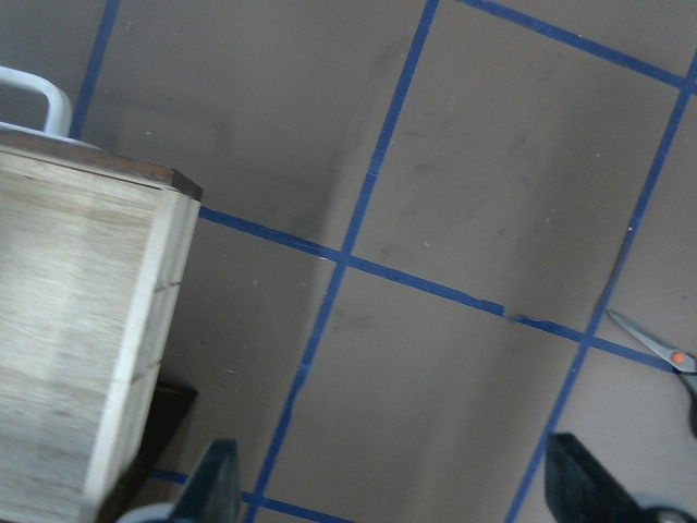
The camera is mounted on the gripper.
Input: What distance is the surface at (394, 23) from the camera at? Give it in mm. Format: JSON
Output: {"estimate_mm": 418}
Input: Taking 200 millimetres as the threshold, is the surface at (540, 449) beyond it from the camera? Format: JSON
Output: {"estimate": true}
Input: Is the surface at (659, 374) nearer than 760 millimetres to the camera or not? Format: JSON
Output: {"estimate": true}
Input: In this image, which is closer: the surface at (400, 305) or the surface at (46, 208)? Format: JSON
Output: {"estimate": "surface at (46, 208)"}
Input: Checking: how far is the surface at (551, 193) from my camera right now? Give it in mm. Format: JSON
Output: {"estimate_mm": 446}
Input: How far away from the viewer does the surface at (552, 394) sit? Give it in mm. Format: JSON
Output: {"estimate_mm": 472}
